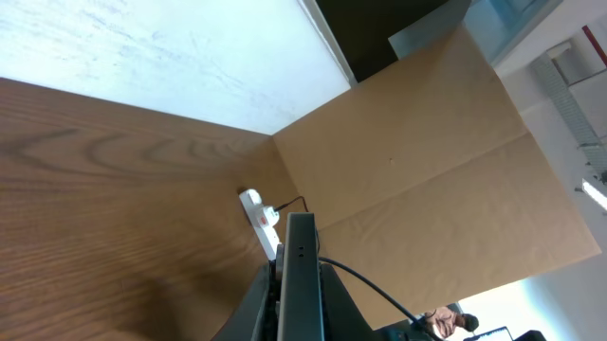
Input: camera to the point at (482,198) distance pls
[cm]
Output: Depth: 98.5 centimetres.
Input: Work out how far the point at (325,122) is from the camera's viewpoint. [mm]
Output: About 1162 millimetres.
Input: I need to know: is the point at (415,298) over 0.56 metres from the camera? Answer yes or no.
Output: Yes
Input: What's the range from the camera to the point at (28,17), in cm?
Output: Close to 33.2 centimetres.
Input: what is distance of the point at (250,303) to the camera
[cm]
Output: It's about 6.9 centimetres away.
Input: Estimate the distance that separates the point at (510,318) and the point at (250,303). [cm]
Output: Roughly 378.8 centimetres.
